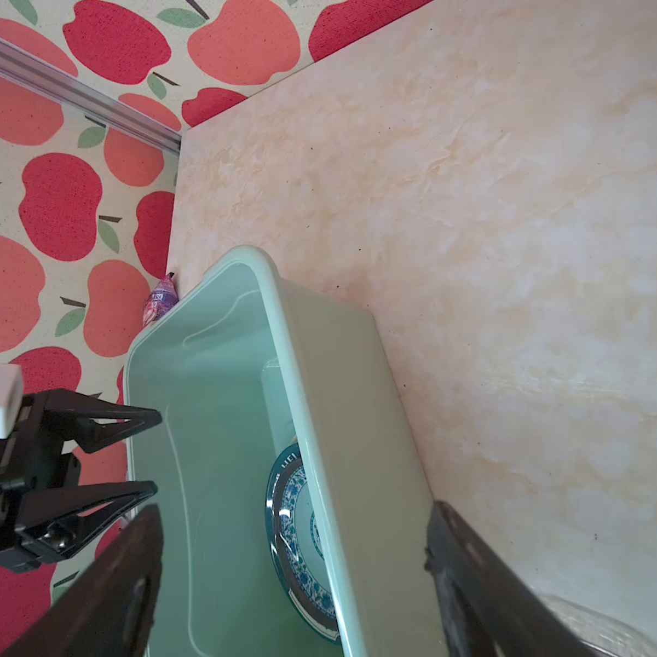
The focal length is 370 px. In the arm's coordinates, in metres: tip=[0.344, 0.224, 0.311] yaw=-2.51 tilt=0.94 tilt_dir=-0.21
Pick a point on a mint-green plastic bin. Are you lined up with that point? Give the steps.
Mint-green plastic bin: at (260, 366)
Going straight down, the gripper lands at: (529, 435)
Gap right in the picture ≈ -0.322 m
Gap up in the picture ≈ 0.067 m
Picture right, in the arm's axes = (cos(yaw), sin(yaw)) = (cos(-2.51), sin(-2.51)) = (-0.807, -0.590)
Picture up, in the arm's axes = (-sin(yaw), cos(yaw)) = (0.590, -0.807)
Move = gap right · picture right + gap up · picture up = -0.322 · (-0.807, -0.590) + 0.067 · (0.590, -0.807) = (0.299, 0.136) m
Goal = tip + move = (0.344, 0.224) + (0.299, 0.136) = (0.643, 0.360) m
Length of the move = √(0.299² + 0.136²) = 0.328 m
Lined up (within 0.02 m)? 0.328 ≥ 0.02, so no
